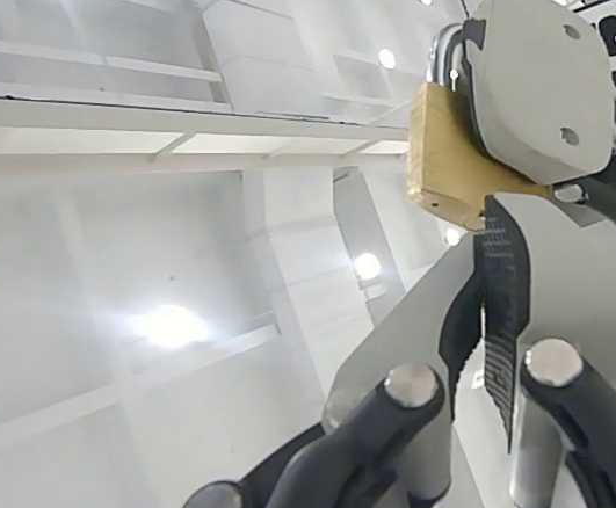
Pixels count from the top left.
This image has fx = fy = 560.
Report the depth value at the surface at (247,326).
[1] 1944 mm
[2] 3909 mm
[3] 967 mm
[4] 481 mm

2

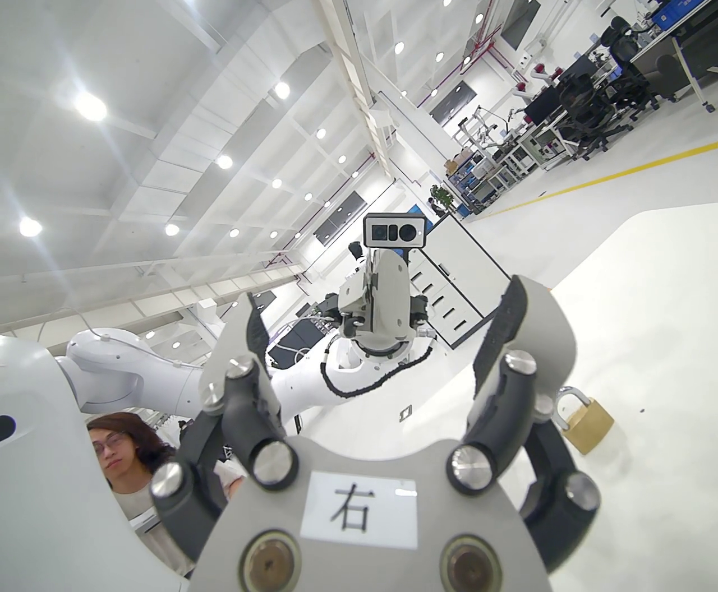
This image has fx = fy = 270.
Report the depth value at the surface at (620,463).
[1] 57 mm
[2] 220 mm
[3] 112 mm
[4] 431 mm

2

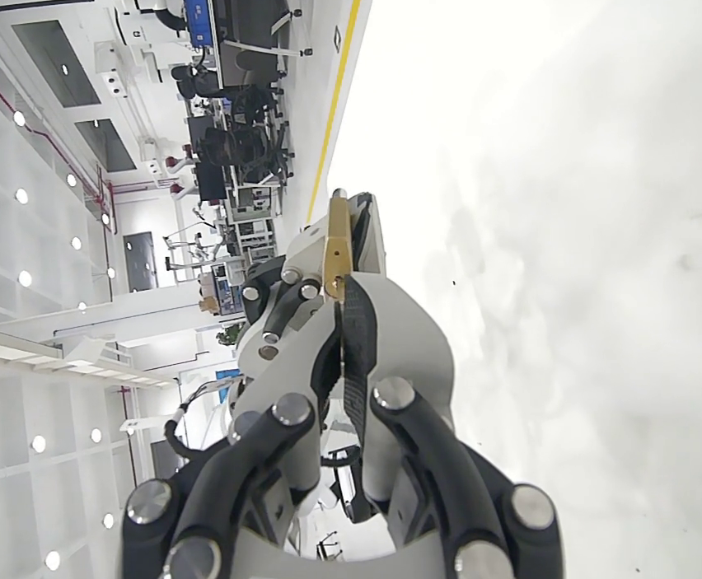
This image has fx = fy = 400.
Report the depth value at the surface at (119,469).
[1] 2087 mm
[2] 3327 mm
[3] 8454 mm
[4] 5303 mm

4

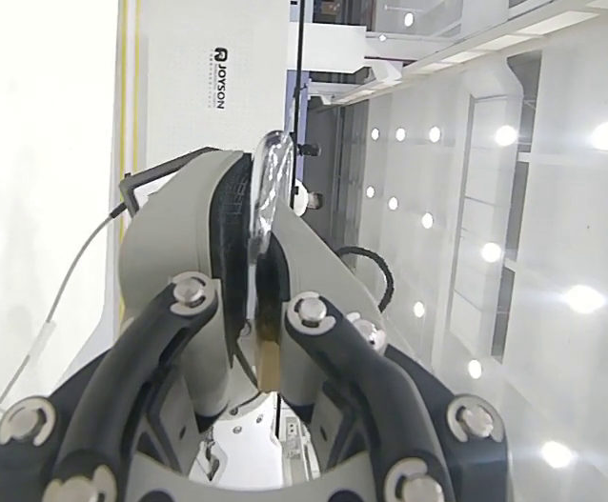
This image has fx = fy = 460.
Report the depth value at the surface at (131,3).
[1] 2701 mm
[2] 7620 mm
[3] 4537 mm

1

